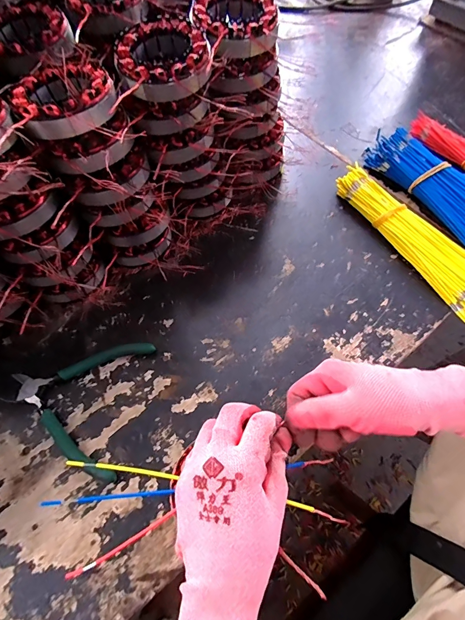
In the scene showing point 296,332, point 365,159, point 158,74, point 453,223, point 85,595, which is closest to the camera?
point 85,595

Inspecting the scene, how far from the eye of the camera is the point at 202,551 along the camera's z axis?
0.22m

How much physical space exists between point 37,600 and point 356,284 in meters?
0.42

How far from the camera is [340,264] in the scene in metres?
0.42

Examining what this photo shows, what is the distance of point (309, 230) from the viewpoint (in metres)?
0.45

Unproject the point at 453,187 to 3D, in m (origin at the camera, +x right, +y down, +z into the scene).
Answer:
(0.283, -0.157, 0.431)

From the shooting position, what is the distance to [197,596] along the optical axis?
21.3cm

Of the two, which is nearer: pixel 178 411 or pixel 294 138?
pixel 178 411

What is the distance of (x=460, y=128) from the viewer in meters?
0.54

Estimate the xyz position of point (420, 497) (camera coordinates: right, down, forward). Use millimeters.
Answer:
(234, 234, 420)

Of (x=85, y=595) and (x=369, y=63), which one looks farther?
(x=369, y=63)

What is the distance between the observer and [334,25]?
0.69m

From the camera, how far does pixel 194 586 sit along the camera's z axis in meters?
0.22

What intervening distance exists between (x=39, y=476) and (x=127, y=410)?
0.09 m

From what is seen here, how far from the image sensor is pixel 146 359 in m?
0.36

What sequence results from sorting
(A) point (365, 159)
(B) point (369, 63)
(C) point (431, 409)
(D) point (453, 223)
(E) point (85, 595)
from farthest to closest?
(B) point (369, 63)
(A) point (365, 159)
(D) point (453, 223)
(E) point (85, 595)
(C) point (431, 409)

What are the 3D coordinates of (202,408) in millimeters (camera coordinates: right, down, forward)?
(-30, 98, 336)

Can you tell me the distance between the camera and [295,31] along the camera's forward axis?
67.4 cm

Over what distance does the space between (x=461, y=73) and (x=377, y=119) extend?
226 mm

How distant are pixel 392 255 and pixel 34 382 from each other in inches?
17.05

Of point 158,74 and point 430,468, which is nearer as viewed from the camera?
point 158,74

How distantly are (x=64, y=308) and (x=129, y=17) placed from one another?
0.33 m

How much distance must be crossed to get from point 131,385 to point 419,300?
335 millimetres
